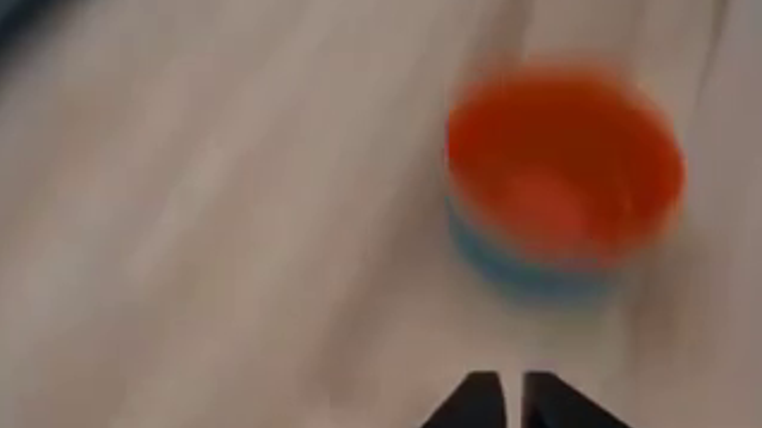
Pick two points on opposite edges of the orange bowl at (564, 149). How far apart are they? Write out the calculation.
Real size ≈ 11.4 cm
Edges: (450, 166), (681, 166)
Size in the image = 681 − 450 = 231 px
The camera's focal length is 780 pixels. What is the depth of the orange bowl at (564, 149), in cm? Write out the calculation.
Distance = focal length × real size ÷ size in the image = 780 × 11.4 ÷ 231 = 38.5 cm
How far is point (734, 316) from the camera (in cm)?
40.1
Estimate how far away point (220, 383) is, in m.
0.361
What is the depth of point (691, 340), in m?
0.393
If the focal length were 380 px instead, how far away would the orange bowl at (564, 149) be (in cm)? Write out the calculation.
Distance = focal length × real size ÷ size in the image = 380 × 11.4 ÷ 231 = 18.8 cm
